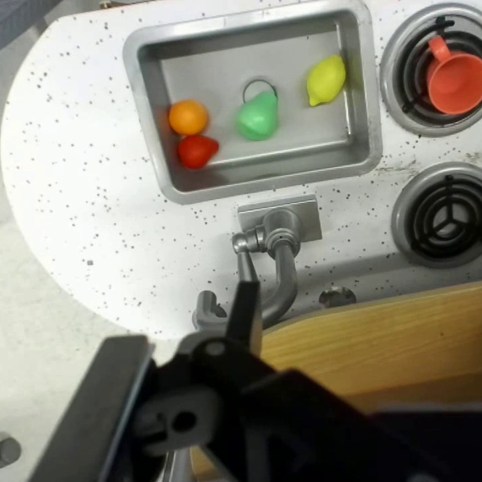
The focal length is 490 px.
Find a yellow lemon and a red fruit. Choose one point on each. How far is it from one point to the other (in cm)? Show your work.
Yellow lemon: pixel (326, 80), depth ≈ 53.3 cm
Red fruit: pixel (197, 151), depth ≈ 54.8 cm
Offset in the image plane ≈ 16.2 cm
Depth offset = 54.8 − 53.3 = 1.5 cm
Straight-line distance = √(offset in the image plane² + depth offset²) = √(16.2² + 1.5²) = 16.3 cm
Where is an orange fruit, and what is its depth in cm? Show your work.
Pixel: (187, 117)
Edge pixels: (168, 118), (208, 118)
Apparent size = 208 − 168 = 40 px
True size ≈ 4.4 cm
Distance from the camera = focal length × true size / apparent size = 490 × 4.4 / 40 = 53.9 cm
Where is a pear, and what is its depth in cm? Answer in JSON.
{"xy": [258, 118], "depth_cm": 53.5}
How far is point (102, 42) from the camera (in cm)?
48.5
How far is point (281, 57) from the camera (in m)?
0.551
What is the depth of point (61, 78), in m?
0.497
